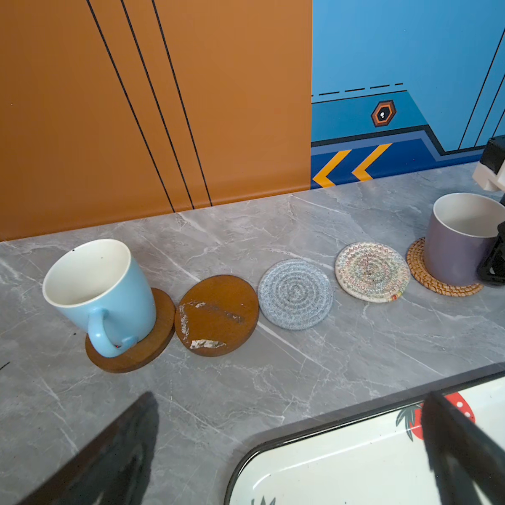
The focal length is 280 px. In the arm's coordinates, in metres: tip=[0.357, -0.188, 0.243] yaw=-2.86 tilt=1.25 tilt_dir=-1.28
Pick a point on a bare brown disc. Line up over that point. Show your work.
Bare brown disc: at (218, 315)
Where the gripper would land: (291, 499)
Gap right in the picture: about -0.095 m
Gap up in the picture: about 0.173 m
Picture right, in the arm's axes = (cos(yaw), sin(yaw)) = (cos(-2.86), sin(-2.86)) = (-0.961, -0.278)
Picture up, in the arm's axes = (-sin(yaw), cos(yaw)) = (0.278, -0.961)
Move = gap right * picture right + gap up * picture up = -0.095 * (-0.961, -0.278) + 0.173 * (0.278, -0.961) = (0.139, -0.140) m
New position = tip + move = (0.357, -0.188) + (0.139, -0.140) = (0.496, -0.328) m
Length of the move = sqrt(0.139^2 + (-0.140)^2) = 0.197 m
Lined up already (within 0.02 m)? 0.197 >= 0.02, so no
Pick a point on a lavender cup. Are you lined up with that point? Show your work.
Lavender cup: at (452, 249)
Where the gripper would land: (291, 499)
Gap right in the picture: about 0.198 m
Gap up in the picture: about 0.212 m
Picture right, in the arm's axes = (cos(yaw), sin(yaw)) = (cos(-2.86), sin(-2.86)) = (-0.961, -0.278)
Picture up, in the arm's axes = (-sin(yaw), cos(yaw)) = (0.278, -0.961)
Move = gap right * picture right + gap up * picture up = 0.198 * (-0.961, -0.278) + 0.212 * (0.278, -0.961) = (-0.131, -0.259) m
New position = tip + move = (0.357, -0.188) + (-0.131, -0.259) = (0.226, -0.447) m
Length of the move = sqrt((-0.131)^2 + (-0.259)^2) = 0.290 m
Lined up (within 0.02 m)? 0.290 >= 0.02, so no
